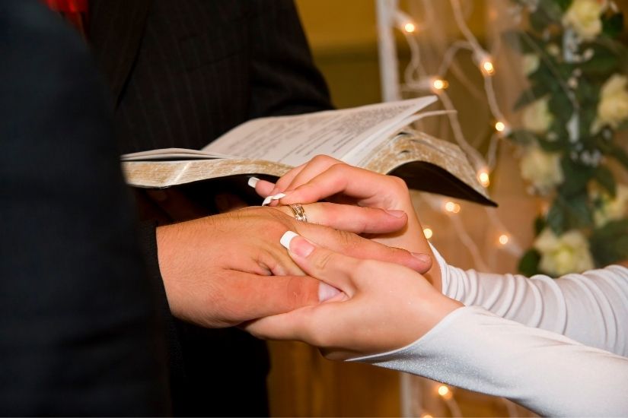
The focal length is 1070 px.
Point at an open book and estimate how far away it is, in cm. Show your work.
Position in the image: (314, 138)
Edge pixels: (122, 156), (457, 147)
Span in the image = √((457 − 122)² + (156 − 147)²) = 335 px
Actual span ≈ 25.0 cm
Distance from the camera = focal length × actual span / span in the image = 1070 × 25.0 / 335 = 79.9 cm
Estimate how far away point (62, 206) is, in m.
0.434
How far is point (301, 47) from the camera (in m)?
1.080
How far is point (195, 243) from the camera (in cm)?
68.5
